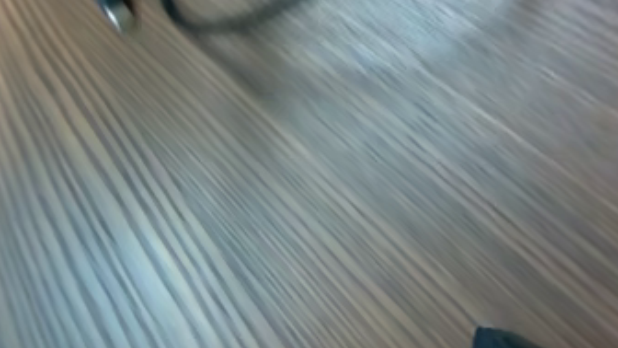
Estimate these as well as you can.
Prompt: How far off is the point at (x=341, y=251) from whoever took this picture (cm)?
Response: Approx. 15.6 centimeters.

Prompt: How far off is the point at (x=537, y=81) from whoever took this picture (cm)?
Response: Approx. 14.0 centimeters.

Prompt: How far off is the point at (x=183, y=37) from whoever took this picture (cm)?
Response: Approx. 19.6 centimeters.

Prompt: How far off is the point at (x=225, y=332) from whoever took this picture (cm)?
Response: Approx. 16.8 centimeters.

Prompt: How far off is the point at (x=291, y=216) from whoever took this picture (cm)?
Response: Approx. 16.4 centimeters.

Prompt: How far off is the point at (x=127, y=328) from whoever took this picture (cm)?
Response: Approx. 18.7 centimeters.

